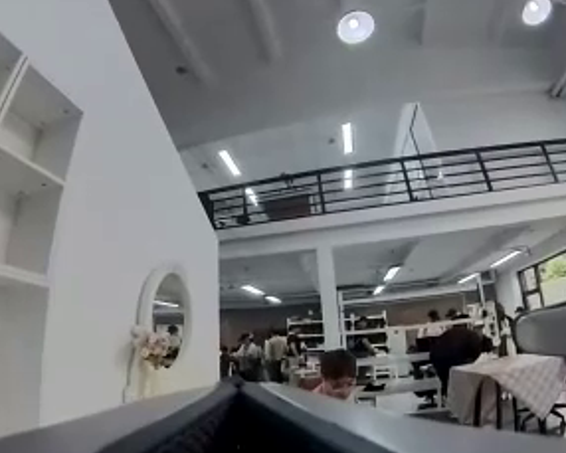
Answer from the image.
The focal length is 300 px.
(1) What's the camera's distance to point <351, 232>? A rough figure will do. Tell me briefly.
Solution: 15ft.
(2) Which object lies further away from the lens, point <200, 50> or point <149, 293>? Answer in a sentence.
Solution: The farther one is point <200, 50>.
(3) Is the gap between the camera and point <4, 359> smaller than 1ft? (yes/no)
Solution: No
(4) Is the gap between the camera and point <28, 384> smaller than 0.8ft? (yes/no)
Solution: No
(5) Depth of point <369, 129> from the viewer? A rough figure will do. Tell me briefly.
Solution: 20ft, roughly.
